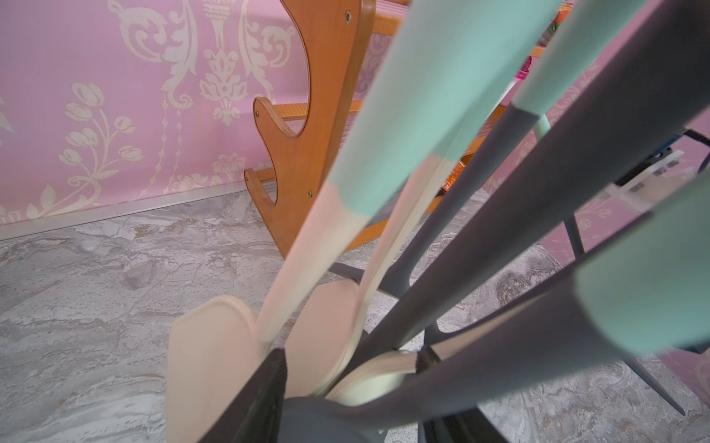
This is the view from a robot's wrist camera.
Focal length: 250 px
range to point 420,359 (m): 0.09
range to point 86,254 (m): 0.29
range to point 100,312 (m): 0.26
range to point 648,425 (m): 0.37
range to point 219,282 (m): 0.32
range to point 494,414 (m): 0.31
